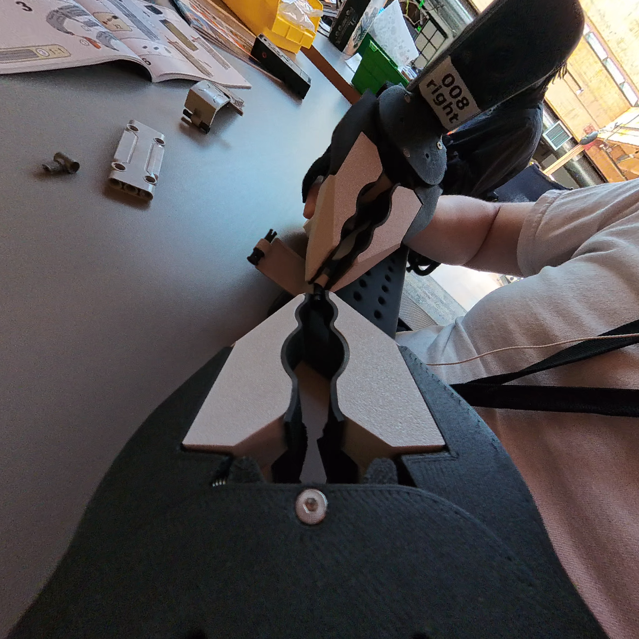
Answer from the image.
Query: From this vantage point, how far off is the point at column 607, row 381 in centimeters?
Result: 16.0 cm.
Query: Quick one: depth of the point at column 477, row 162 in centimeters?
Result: 98.5 cm.
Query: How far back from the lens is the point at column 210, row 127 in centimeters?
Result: 26.1 cm.
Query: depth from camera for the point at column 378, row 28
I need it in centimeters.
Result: 134.1 cm.
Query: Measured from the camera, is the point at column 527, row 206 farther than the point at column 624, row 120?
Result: No.
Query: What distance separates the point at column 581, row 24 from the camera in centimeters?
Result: 12.6 cm.
